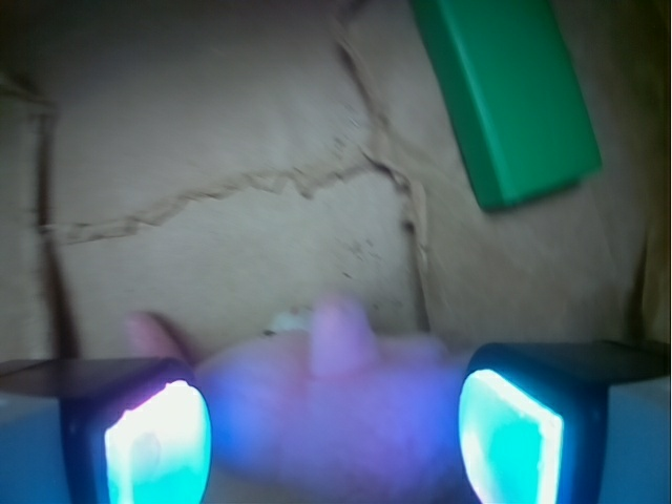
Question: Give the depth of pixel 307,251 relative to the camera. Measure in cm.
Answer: Its depth is about 10 cm.

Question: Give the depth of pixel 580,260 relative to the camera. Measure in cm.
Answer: Its depth is about 10 cm.

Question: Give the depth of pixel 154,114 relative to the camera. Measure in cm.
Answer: Its depth is about 10 cm.

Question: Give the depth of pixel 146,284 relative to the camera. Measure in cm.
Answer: Its depth is about 10 cm.

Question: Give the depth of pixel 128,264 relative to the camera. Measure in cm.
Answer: Its depth is about 10 cm.

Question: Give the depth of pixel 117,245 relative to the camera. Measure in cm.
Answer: Its depth is about 10 cm.

